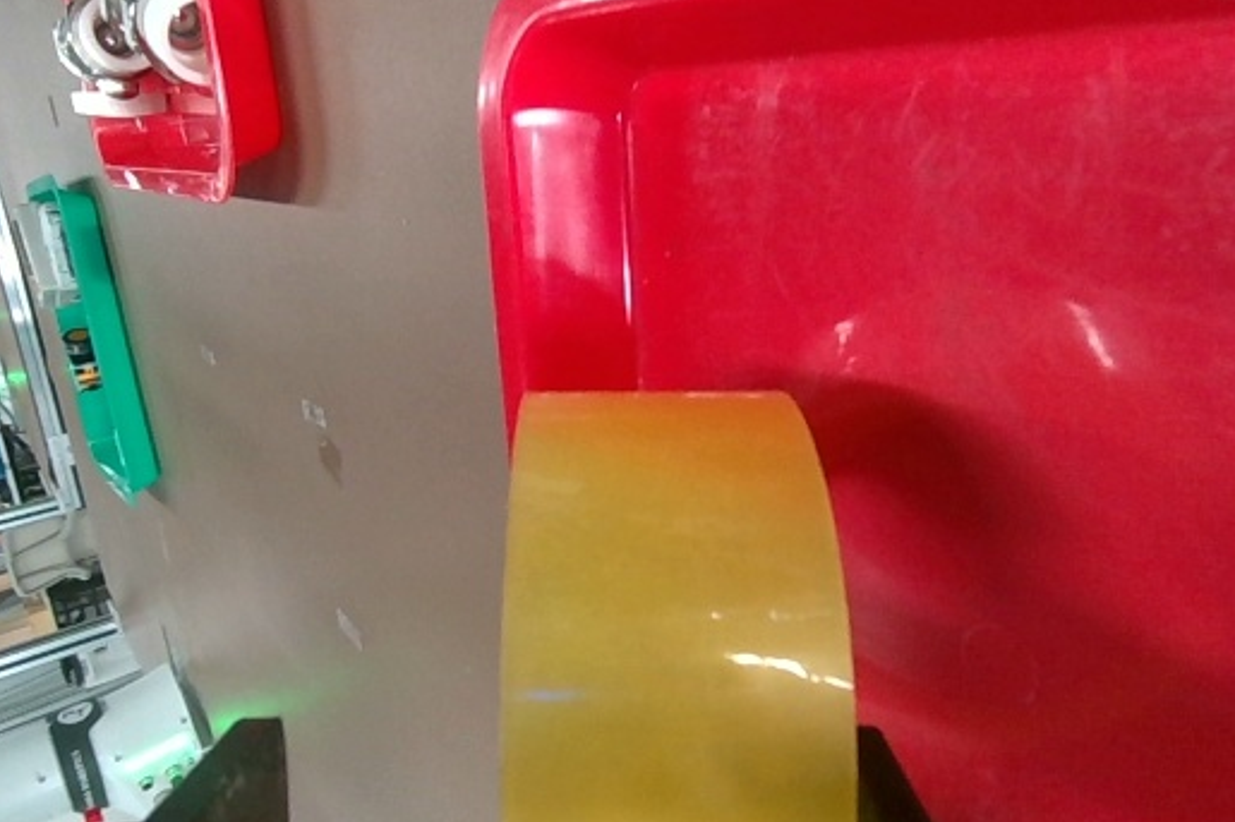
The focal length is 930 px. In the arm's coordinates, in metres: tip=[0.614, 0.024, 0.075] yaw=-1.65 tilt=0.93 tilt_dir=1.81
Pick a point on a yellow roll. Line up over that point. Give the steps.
Yellow roll: pixel (679, 777)
Where the gripper would land: (846, 594)
Offset right in the picture ~ 0.037 m (measured in the arm's xy plane; from this camera angle, the point appears left of the landing spot)
Offset up in the picture ~ 0.024 m (measured in the arm's xy plane; from this camera angle, the point appears below the landing spot)
Picture right, in the arm's axes = (cos(yaw), sin(yaw)) = (cos(-1.65), sin(-1.65)) = (-0.079, -0.997)
Picture up, in the arm's axes = (-sin(yaw), cos(yaw)) = (0.997, -0.079)
Move = offset right * picture right + offset up * picture up = 0.037 * (-0.079, -0.997) + 0.024 * (0.997, -0.079) = (0.021, -0.039) m
New position = tip + move = (0.614, 0.024) + (0.021, -0.039) = (0.635, -0.015) m
Distance to move = sqrt(0.021**2 + (-0.039)**2) = 0.044 m
Lined up before the move (within 0.02 m)? 0.044 >= 0.02, so no
